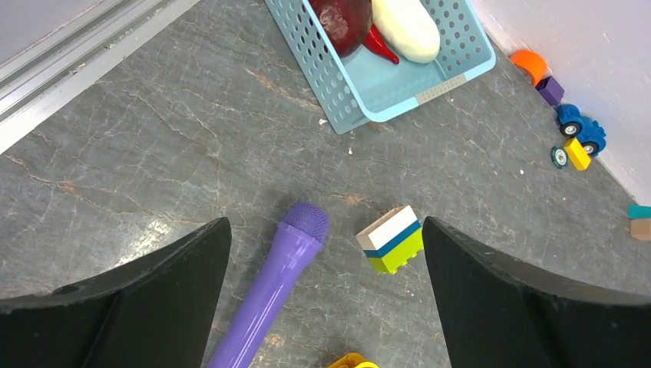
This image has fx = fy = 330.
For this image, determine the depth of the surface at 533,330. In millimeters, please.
69 mm
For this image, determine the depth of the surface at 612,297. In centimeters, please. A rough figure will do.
6 cm
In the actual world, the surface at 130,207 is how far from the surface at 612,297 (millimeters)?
329 mm
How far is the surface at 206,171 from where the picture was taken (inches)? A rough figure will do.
13 in
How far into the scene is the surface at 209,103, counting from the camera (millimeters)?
338 mm
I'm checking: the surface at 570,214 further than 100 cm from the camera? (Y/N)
N
